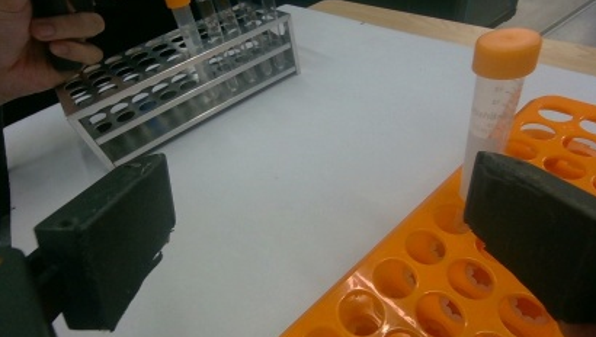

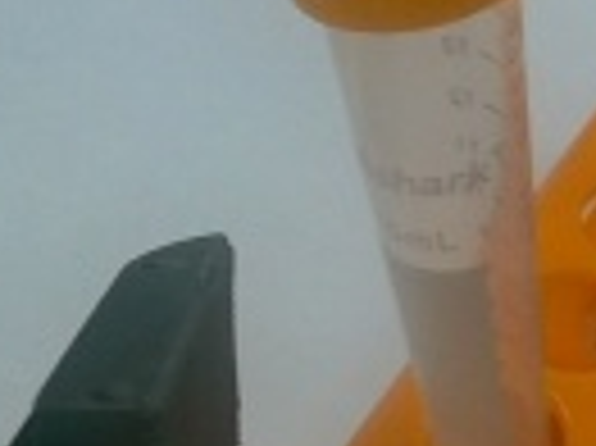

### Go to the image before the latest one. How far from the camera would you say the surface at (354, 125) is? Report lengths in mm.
305

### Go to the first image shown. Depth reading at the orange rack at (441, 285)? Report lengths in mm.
137

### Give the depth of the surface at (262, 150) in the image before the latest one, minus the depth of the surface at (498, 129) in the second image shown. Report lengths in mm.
217

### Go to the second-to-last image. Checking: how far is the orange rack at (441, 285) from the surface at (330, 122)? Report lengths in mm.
205

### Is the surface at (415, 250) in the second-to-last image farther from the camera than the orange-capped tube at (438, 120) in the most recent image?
Yes.

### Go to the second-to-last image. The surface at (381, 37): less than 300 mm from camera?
No.

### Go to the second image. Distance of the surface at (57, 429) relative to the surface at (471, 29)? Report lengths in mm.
43

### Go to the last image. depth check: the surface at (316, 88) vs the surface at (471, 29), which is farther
surface at (316, 88)

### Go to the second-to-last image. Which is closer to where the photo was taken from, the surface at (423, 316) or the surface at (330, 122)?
surface at (423, 316)

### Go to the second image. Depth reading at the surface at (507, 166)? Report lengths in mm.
89

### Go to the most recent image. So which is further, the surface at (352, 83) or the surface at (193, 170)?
surface at (193, 170)

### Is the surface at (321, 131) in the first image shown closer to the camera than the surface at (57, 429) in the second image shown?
No.

